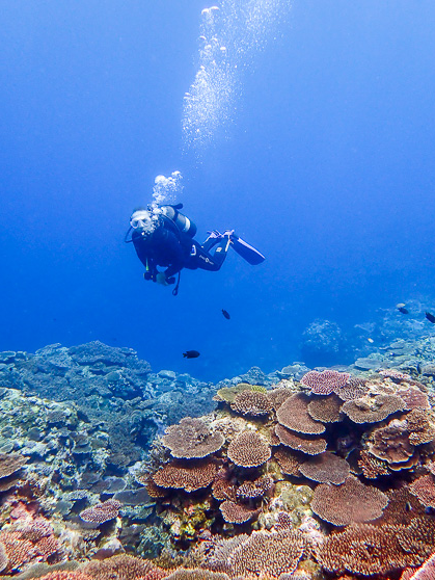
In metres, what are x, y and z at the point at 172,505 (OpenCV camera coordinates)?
(-0.63, 3.03, 4.32)

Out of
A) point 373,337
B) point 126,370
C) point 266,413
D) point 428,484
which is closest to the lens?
point 428,484

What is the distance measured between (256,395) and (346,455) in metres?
1.63

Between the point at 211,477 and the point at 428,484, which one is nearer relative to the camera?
the point at 428,484

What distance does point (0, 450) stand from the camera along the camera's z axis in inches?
272

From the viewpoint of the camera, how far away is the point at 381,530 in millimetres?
2993

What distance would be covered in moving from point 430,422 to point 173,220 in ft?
32.1

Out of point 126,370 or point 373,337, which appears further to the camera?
point 373,337

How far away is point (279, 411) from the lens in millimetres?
5052

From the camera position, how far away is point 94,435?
376 inches

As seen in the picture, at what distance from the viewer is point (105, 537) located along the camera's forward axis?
5840 mm

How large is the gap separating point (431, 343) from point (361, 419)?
578 inches

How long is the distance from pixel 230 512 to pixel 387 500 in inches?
73.2

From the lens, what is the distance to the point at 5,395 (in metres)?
9.18

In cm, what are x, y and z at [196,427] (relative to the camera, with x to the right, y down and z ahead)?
(-34, 229, 508)

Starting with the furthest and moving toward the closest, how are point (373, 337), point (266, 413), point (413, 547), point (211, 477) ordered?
point (373, 337), point (266, 413), point (211, 477), point (413, 547)

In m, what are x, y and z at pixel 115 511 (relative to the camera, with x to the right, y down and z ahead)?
(-2.01, 4.39, 6.10)

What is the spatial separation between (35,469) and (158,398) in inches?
335

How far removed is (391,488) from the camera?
3804mm

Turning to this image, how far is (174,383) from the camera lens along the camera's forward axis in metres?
20.3

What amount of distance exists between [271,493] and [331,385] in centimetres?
195

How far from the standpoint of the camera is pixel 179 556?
3809 mm
